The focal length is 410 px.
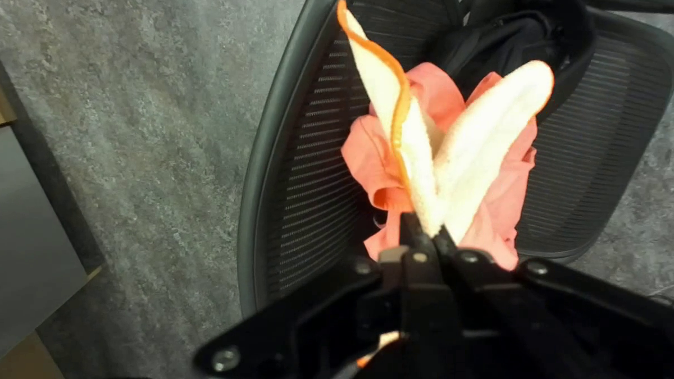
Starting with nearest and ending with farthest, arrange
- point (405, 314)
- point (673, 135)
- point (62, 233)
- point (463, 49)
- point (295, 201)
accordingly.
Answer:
point (405, 314) → point (295, 201) → point (463, 49) → point (673, 135) → point (62, 233)

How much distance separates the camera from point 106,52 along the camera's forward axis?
133.3 cm

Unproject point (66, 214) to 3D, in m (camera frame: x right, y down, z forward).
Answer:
(-1.062, 0.099, 1.628)

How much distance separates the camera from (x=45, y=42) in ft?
4.436

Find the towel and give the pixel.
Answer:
(487,137)

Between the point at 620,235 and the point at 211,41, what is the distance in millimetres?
1463

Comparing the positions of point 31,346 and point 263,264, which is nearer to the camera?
point 263,264

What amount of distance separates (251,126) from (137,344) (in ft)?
3.969

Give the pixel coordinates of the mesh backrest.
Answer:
(312,188)

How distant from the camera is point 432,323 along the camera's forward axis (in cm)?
9.0

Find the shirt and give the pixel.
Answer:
[507, 205]

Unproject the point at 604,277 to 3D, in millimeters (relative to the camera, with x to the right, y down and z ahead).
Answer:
(933, 308, 1430)

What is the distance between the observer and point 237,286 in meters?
1.647

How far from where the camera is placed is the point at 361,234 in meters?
0.516

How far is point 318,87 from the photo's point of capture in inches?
12.85

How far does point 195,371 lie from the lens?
0.081 metres

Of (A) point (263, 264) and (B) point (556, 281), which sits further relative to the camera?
(A) point (263, 264)

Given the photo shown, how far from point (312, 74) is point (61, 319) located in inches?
82.53

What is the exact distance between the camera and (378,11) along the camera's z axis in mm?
340

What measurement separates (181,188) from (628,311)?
1.538 m
